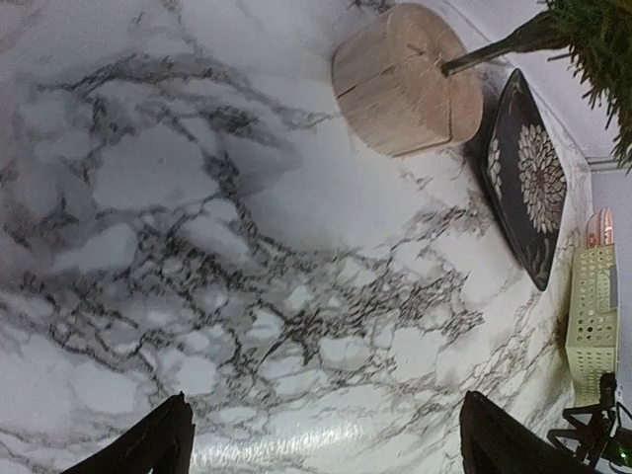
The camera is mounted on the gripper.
Pointing the fingers straight at the black flower-patterned plate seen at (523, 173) calls for a shift of 226 millimetres to the right and 24 millimetres up.
The z-distance from the camera to the black flower-patterned plate is 325 millimetres.
